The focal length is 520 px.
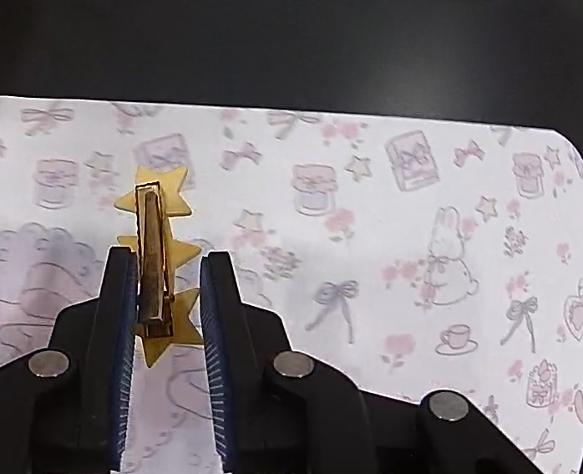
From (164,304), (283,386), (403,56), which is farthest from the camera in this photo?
(403,56)

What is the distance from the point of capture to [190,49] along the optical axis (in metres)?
0.388

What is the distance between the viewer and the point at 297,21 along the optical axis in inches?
16.06

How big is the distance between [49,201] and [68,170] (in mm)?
27

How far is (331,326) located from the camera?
376 mm

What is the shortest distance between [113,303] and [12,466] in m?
0.046

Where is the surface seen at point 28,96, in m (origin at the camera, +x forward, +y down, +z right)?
(0.359, -0.107, -0.203)

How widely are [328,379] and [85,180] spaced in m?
0.322

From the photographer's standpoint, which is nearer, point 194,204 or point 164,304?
point 164,304

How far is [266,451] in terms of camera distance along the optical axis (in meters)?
0.075

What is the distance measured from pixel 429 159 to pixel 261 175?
0.451ft

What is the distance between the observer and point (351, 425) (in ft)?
0.245

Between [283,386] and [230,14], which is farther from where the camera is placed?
[230,14]

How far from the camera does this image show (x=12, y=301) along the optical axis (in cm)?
33.6

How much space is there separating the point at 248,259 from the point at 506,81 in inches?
11.09

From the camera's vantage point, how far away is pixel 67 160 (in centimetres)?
35.8

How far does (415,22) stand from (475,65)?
2.63 inches

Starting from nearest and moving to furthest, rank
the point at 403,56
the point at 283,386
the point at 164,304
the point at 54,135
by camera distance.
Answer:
the point at 283,386, the point at 164,304, the point at 54,135, the point at 403,56

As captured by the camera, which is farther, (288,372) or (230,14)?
(230,14)

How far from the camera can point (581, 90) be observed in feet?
1.486

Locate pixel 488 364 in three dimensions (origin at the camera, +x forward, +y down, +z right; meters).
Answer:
(0.393, 0.105, 0.162)

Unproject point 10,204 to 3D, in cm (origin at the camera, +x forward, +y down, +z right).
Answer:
(34.6, -2.0, -20.5)

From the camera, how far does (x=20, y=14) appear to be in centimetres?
36.7
